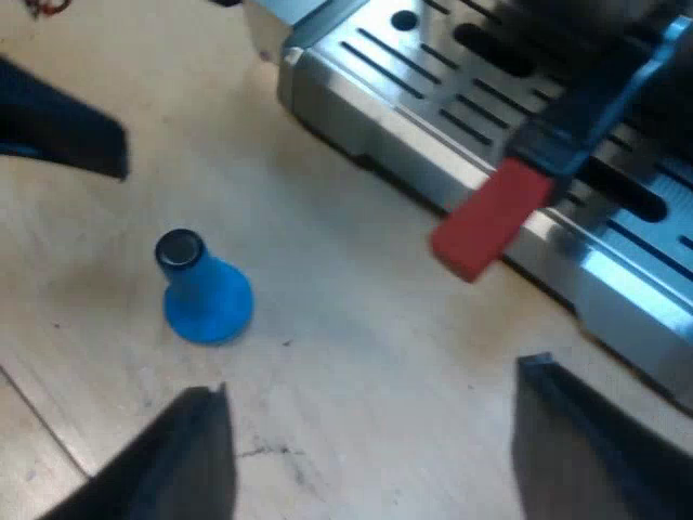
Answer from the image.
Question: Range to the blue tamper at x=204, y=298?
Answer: Around 0.350 metres

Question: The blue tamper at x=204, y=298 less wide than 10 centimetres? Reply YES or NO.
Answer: YES

